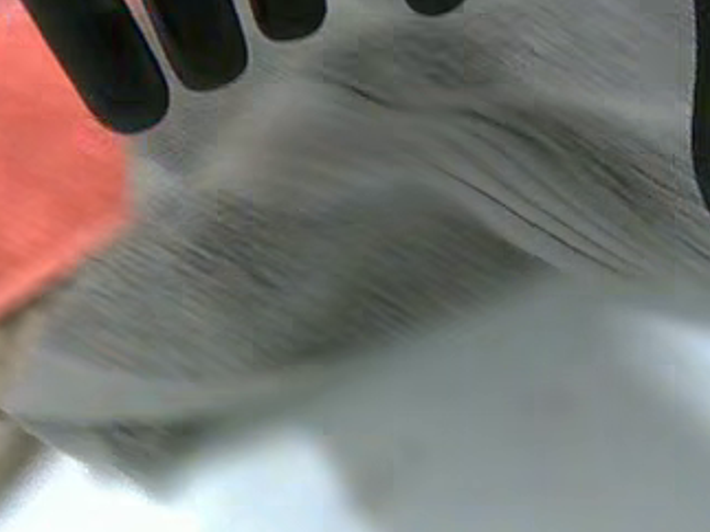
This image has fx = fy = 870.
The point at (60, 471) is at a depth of 29 centimetres.
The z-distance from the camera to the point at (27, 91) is 32 centimetres.
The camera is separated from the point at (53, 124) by 31 centimetres.
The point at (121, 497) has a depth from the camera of 27 centimetres.
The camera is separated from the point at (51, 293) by 30 centimetres.
